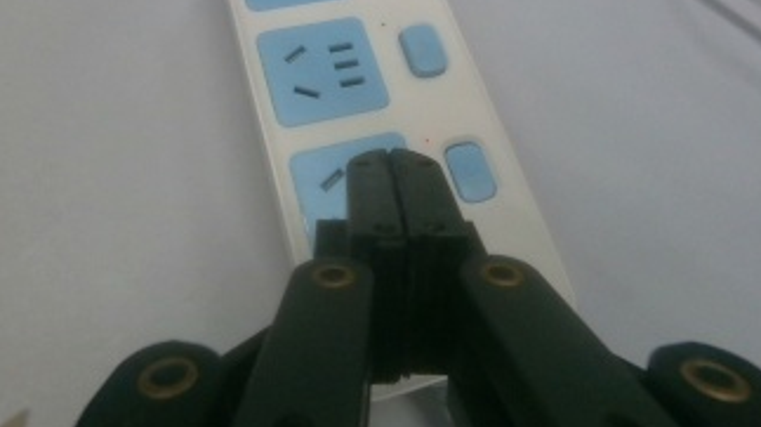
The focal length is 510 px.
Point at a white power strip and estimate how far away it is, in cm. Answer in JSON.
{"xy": [364, 76], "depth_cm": 15.5}
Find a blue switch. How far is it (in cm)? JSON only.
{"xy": [474, 180], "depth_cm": 14.5}
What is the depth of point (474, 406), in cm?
6.9
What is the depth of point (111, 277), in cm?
15.4
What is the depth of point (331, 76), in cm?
15.4
